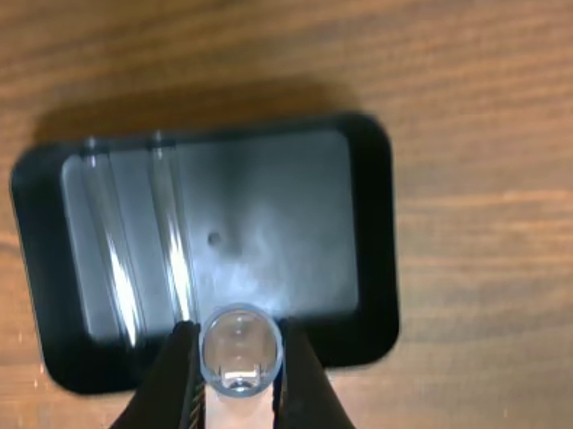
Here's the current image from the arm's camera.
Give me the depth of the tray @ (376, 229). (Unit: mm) 257 millimetres
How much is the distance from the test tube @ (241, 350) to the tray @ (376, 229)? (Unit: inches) 7.2 inches
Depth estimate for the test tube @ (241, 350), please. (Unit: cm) 8.4 centimetres
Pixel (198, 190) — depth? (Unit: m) 0.262 metres
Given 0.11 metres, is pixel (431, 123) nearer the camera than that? no
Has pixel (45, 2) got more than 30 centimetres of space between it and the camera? no
